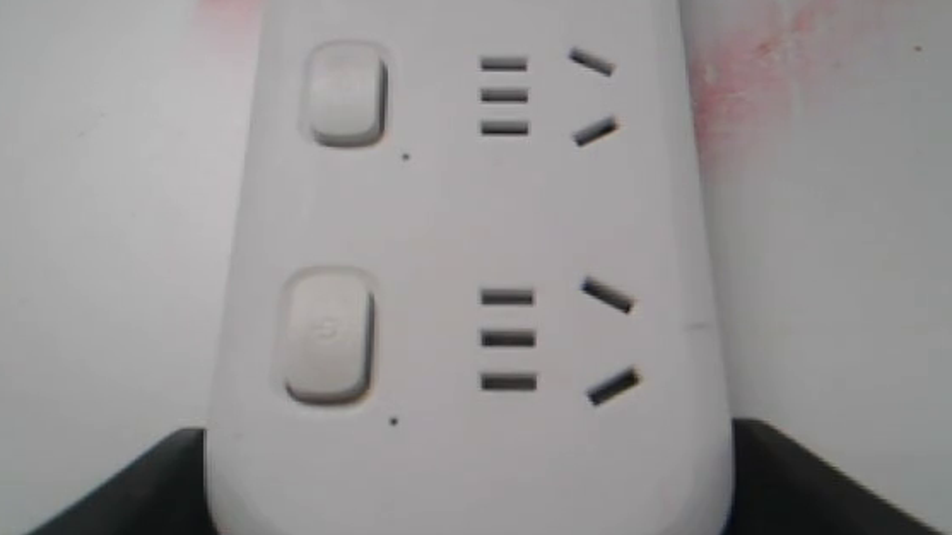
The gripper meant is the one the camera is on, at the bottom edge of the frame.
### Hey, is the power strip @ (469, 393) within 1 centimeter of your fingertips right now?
no

